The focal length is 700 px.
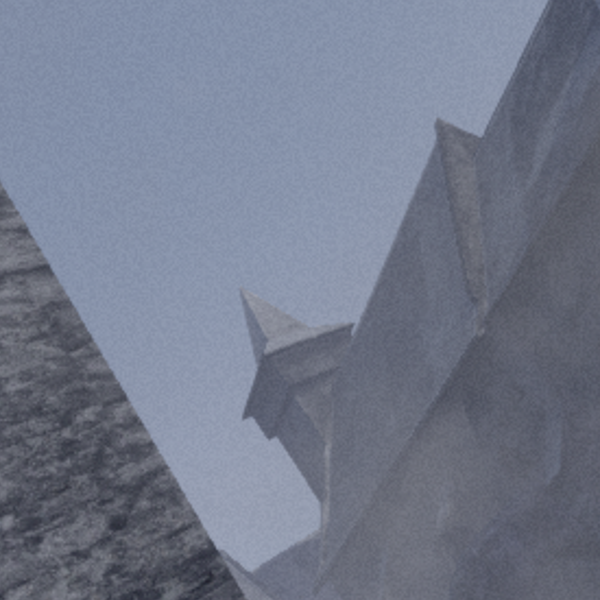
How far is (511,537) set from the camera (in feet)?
41.4

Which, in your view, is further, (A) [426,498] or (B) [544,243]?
(A) [426,498]

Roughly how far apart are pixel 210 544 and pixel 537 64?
46.1ft

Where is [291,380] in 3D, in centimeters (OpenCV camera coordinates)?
(-7, 309, 2789)

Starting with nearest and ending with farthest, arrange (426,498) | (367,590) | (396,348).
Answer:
(426,498)
(396,348)
(367,590)

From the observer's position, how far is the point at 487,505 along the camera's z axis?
16148 millimetres

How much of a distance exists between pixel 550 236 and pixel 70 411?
1044cm

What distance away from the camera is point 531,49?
15776 mm

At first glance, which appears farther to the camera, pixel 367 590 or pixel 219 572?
pixel 367 590

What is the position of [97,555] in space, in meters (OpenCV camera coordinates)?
(-1.04, 1.38, 4.15)

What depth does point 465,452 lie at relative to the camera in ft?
53.4

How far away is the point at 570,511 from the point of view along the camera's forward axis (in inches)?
488

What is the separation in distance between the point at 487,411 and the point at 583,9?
8768 millimetres

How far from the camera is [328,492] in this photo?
84.2ft

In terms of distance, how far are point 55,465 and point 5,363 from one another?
2.64 feet

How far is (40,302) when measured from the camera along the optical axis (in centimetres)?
519

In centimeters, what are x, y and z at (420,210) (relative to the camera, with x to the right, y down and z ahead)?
(369, -268, 2037)

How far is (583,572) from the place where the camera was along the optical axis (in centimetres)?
1416

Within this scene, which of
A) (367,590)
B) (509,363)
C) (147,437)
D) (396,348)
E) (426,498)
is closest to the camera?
(147,437)

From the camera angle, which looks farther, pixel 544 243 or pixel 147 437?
pixel 544 243

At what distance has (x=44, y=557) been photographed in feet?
13.5

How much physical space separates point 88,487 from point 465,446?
13.1 meters

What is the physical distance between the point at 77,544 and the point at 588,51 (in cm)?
1219
